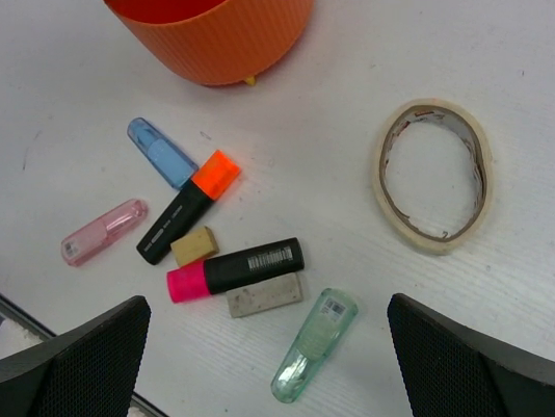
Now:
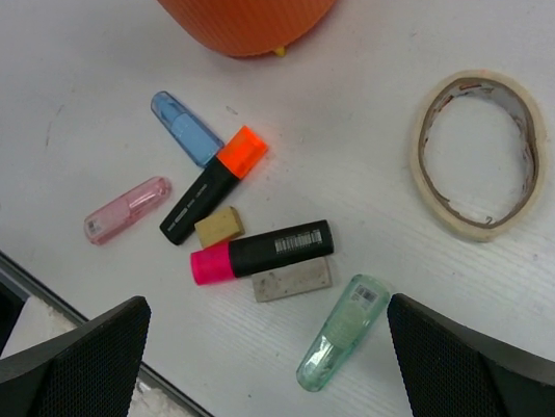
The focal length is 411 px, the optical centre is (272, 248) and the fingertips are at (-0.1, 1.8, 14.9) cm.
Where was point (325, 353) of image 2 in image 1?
[298, 364]
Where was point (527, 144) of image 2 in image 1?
[476, 164]
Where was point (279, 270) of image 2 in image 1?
[252, 287]
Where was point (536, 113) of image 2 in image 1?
[482, 137]
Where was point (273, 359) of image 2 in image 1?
[249, 373]
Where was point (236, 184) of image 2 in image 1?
[210, 205]
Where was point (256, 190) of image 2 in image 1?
[229, 211]
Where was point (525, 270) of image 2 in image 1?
[480, 280]
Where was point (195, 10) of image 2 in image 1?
[170, 44]
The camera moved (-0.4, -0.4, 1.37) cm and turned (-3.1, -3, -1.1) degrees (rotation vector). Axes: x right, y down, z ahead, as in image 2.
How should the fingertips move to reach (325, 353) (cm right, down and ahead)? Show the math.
Match in image 1: (298, 364)
Lens distortion: small, but the parallax is too slight for a reliable depth
Depth by eye ~ 26.6 cm
Right of the camera = (x - centre x) * depth / focal length = (325 - 272) * 26.6 / 411 = 3.4 cm
Down from the camera = (y - centre y) * depth / focal length = (353 - 248) * 26.6 / 411 = 6.8 cm
From the fingertips = (right, down, depth) - fingertips = (3.4, 6.8, 26.6) - (-0.1, 1.8, 14.9) = (3.5, 5.0, 11.7) cm
Would closing now pinch that exact spot? no
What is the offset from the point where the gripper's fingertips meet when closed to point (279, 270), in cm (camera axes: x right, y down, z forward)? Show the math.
Match in image 1: (252, 287)
Lens distortion: small
Corrected for the turn = (252, 287) rotated by (3.1, 3, 1.1) degrees = (273, 264)
Disparity in x = 273 - 279 = -6 px, too small to triangulate
Depth by eye ~ 28.5 cm
Right of the camera = (x - centre x) * depth / focal length = (279 - 272) * 28.5 / 411 = 0.5 cm
Down from the camera = (y - centre y) * depth / focal length = (270 - 248) * 28.5 / 411 = 1.5 cm
From the fingertips = (right, down, depth) - fingertips = (0.5, 1.5, 28.5) - (-0.1, 1.8, 14.9) = (0.6, -0.3, 13.6) cm
Would closing now pinch that exact spot? no
